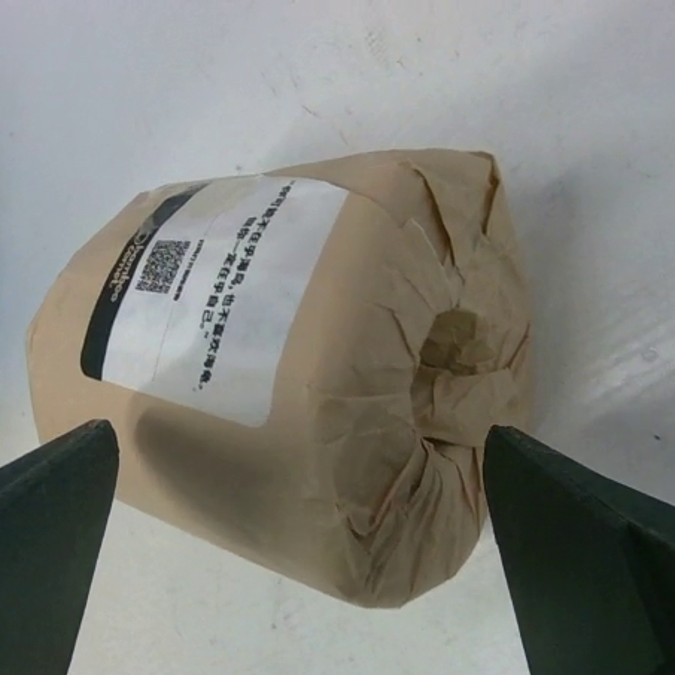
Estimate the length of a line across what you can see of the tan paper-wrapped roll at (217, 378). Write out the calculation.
Real span ≈ 13.8 cm
Endpoints: (30, 378), (528, 378)
Span in the image = 528 − 30 = 498 px
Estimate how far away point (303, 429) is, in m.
0.12
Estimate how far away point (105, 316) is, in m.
0.16
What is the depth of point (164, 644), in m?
0.29
